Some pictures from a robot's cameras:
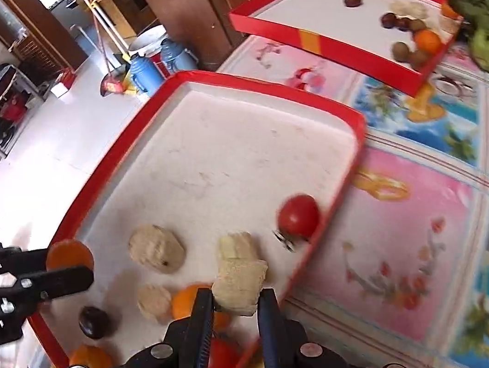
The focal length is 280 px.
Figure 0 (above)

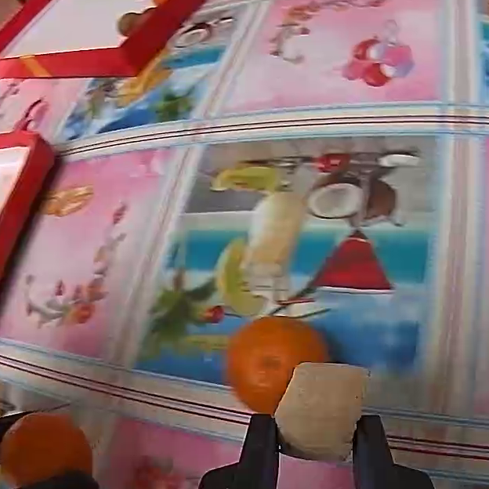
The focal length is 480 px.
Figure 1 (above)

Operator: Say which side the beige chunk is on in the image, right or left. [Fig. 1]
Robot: Right
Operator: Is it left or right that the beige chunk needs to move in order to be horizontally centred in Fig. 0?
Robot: Right
